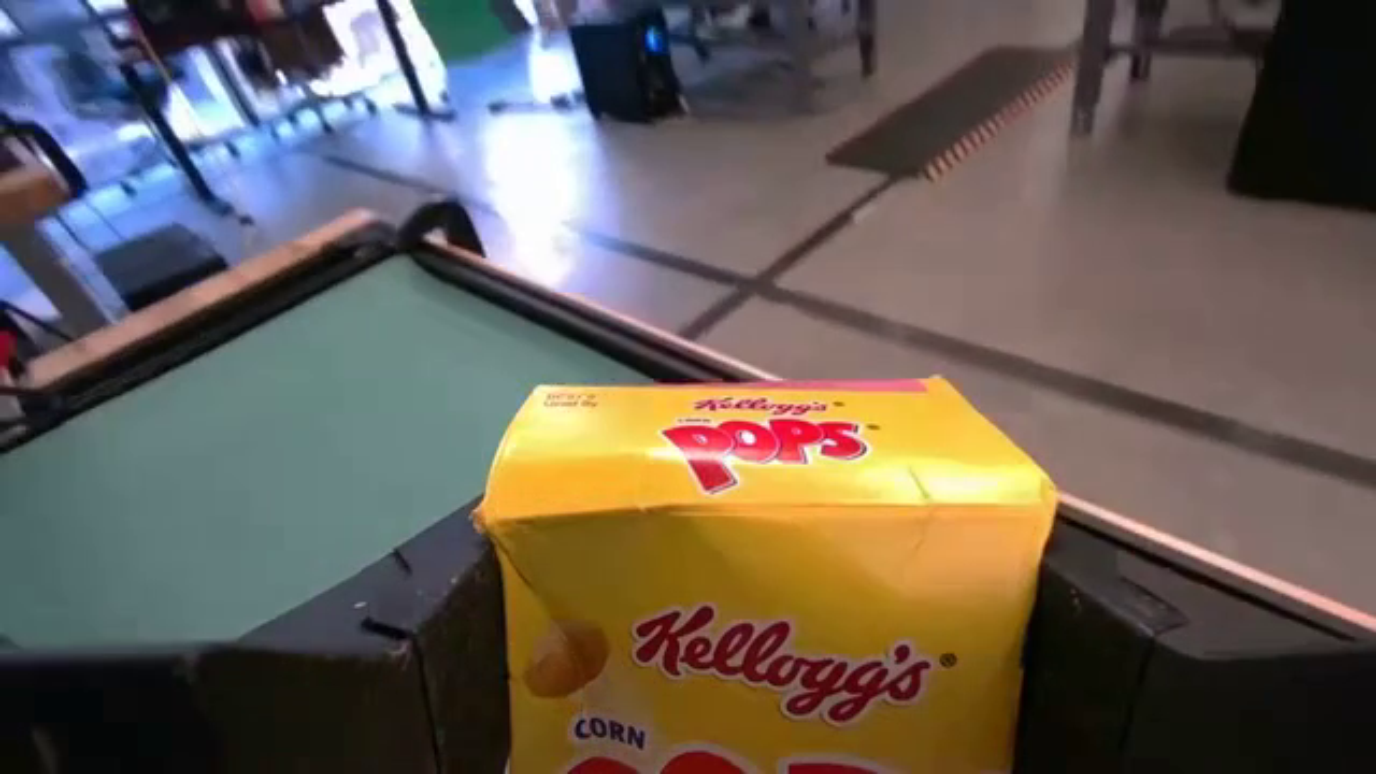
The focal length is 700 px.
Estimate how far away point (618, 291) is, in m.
2.025
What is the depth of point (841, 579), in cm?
6.5
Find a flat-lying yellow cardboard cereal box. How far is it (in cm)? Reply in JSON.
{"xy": [770, 538], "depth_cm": 6.5}
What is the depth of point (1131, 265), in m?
1.750
